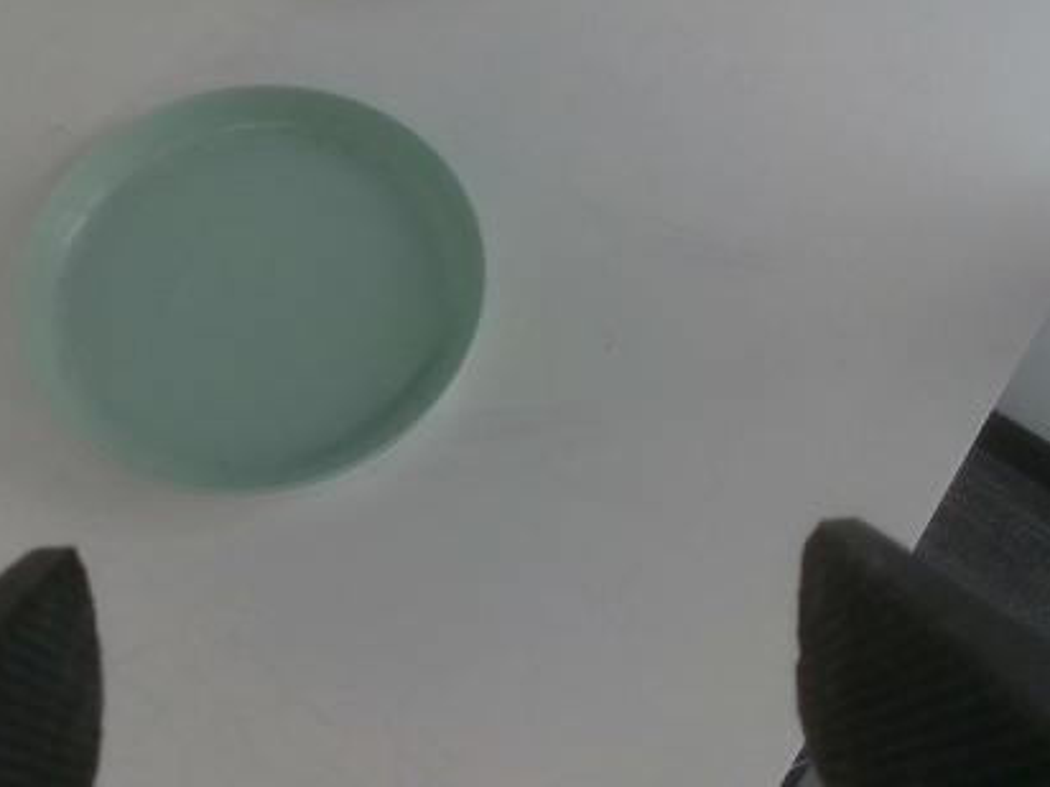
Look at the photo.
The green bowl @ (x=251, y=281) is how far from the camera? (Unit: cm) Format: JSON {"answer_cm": 49.5}
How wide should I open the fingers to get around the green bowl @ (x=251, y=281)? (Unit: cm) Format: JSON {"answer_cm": 19.3}
